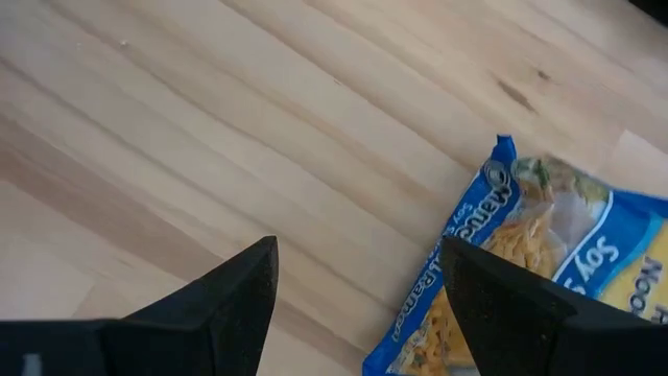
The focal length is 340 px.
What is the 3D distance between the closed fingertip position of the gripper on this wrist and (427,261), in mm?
83

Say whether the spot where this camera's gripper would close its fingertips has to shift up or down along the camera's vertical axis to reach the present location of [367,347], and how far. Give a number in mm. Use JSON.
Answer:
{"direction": "down", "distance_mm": 67}

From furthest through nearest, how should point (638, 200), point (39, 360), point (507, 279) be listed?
point (638, 200), point (507, 279), point (39, 360)

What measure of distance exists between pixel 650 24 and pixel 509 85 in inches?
3.69

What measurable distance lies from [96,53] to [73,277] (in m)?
0.123

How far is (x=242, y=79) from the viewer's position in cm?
18.8

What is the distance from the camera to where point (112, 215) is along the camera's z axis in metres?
0.182

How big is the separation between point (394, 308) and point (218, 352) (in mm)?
140

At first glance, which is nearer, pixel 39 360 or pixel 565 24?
pixel 39 360

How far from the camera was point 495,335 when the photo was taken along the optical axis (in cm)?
7.8

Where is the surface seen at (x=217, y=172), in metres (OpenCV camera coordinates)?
(-0.062, -0.010, 0.185)

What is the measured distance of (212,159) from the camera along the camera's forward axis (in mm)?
185

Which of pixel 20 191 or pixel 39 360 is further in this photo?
pixel 20 191

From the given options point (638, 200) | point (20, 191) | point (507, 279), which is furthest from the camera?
point (20, 191)

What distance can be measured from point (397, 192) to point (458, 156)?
4.1cm

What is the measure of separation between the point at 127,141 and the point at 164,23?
0.227ft

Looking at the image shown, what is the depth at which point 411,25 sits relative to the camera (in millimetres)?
193

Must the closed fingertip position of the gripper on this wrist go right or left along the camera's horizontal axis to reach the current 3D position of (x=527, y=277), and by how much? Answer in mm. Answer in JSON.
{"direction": "right", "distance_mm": 34}

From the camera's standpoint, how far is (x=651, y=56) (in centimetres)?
19.8

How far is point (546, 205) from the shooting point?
146mm

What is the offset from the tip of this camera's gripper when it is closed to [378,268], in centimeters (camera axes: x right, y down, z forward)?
(1.6, 2.4, 7.7)

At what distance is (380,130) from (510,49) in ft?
0.297

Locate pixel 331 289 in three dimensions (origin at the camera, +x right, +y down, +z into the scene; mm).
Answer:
(0, 54, 185)

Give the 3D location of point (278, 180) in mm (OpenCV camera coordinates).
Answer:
(-29, -6, 186)

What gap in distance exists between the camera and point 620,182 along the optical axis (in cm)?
19.4

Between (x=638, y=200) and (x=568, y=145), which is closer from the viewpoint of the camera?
(x=638, y=200)

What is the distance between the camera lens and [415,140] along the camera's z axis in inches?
7.49
